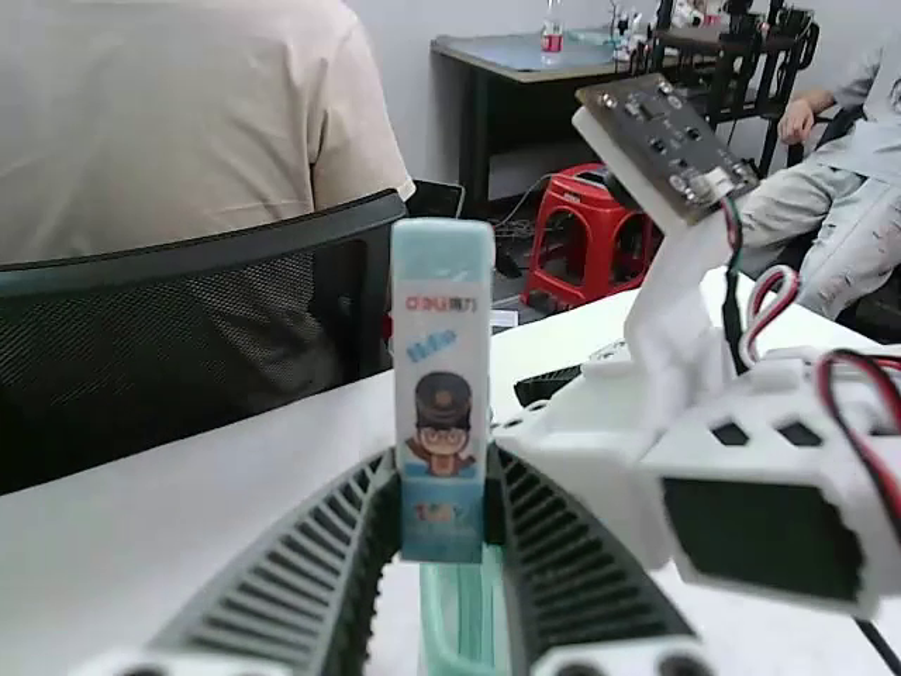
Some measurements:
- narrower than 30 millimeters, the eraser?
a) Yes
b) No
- a
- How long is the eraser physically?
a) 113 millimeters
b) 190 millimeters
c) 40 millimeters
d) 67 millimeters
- d
